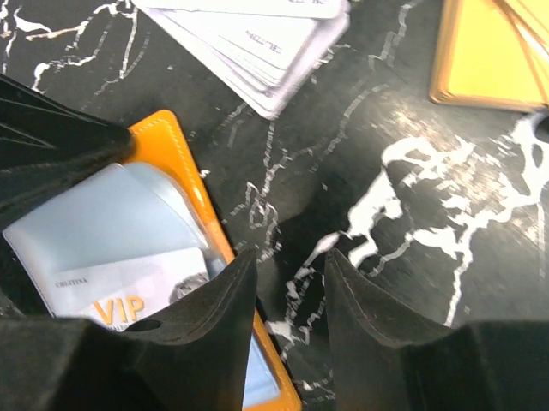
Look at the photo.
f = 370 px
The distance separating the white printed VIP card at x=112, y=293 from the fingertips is 9 cm.
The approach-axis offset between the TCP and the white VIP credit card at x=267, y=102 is 6 cm.
